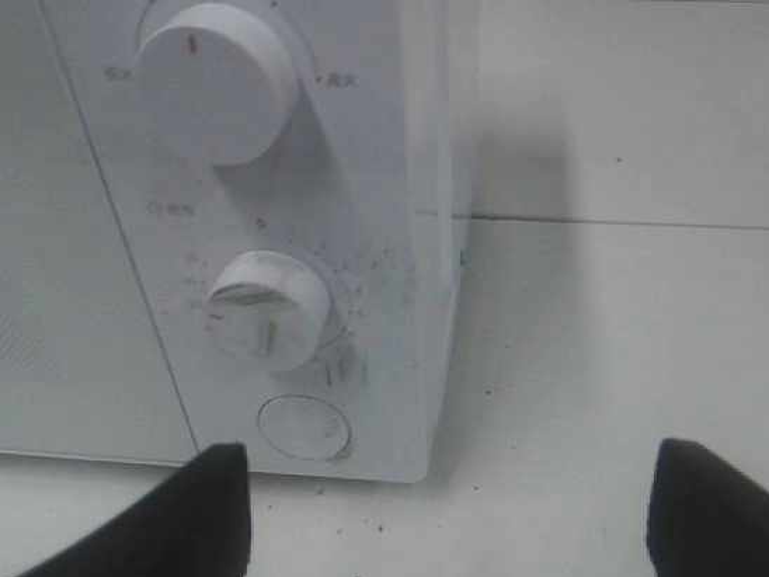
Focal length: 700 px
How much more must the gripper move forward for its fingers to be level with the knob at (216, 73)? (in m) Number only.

0.08

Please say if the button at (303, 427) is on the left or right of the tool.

left

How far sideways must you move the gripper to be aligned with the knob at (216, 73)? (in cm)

5 left

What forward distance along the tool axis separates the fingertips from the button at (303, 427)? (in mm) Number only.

136

